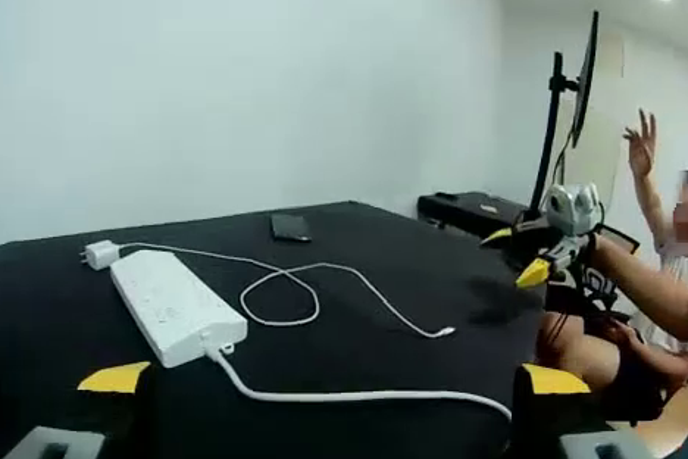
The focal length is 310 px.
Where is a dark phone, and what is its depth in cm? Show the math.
Position in the image: (290, 227)
Edge pixels: (271, 228), (307, 228)
Span in pixels = 307 - 271 = 36 px
Real span ≈ 8.6 cm
Distance from the camera = focal length × real span / span in pixels = 310 × 8.6 / 36 = 74.1 cm
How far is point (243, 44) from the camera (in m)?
0.605
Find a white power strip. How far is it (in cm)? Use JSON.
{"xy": [177, 305], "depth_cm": 29.7}
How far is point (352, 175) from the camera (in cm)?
104.5
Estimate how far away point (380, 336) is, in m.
0.367
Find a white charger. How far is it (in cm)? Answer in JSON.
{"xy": [100, 255], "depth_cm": 37.4}
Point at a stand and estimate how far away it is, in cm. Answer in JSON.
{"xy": [549, 143], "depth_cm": 86.5}
